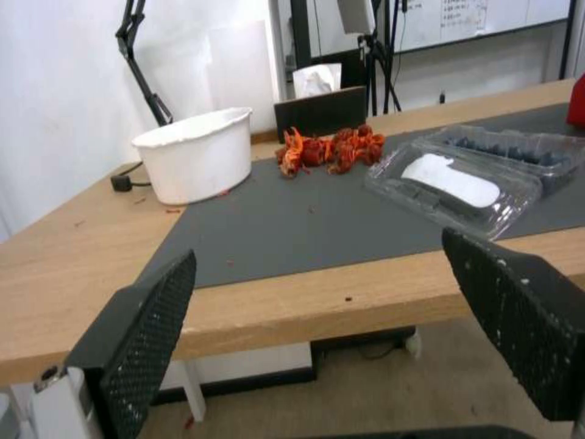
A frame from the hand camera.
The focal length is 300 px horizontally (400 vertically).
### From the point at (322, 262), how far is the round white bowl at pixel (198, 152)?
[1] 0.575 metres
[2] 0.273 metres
2

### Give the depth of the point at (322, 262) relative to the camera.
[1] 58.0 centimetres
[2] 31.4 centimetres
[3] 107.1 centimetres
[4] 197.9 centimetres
2

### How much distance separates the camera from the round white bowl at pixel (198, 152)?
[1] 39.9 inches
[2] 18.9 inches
2

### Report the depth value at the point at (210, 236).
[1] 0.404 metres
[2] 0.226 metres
1

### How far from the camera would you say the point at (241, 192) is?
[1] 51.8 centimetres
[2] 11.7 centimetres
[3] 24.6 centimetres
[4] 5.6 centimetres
1

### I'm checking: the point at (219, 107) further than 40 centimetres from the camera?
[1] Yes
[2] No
1

